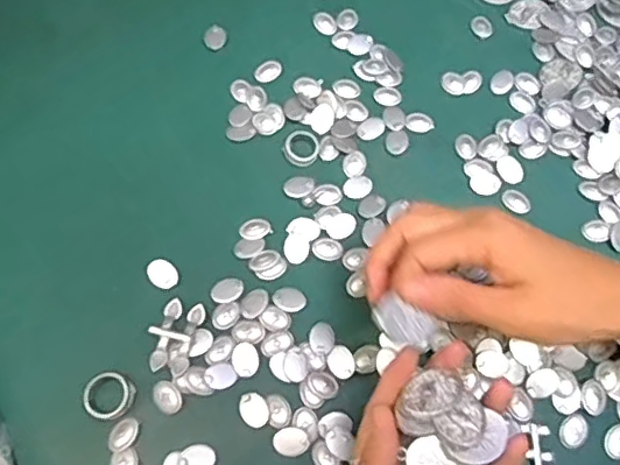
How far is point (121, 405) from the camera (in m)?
0.365
